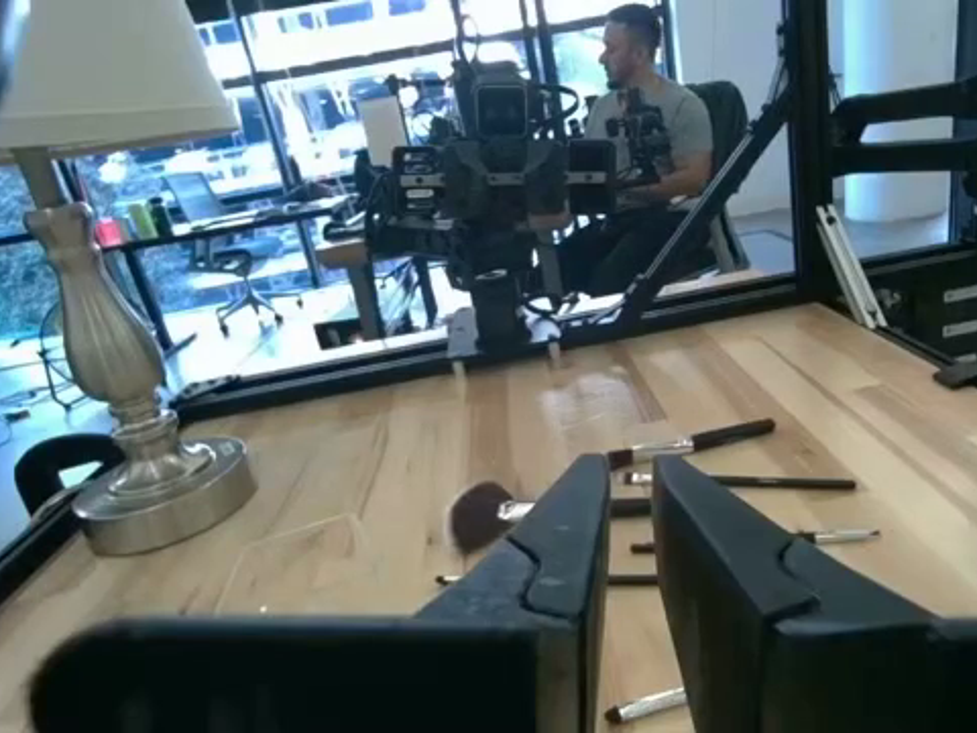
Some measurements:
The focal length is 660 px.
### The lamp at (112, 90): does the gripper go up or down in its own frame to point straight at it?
up

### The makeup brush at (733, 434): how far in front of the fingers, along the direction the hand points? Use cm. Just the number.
34.7

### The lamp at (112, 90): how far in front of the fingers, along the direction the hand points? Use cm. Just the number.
30.8

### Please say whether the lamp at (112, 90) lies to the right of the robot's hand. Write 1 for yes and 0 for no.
0

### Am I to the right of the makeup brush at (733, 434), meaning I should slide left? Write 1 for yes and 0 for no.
0

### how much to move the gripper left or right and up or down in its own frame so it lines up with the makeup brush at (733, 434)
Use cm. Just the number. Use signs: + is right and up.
(10.8, -15.4)

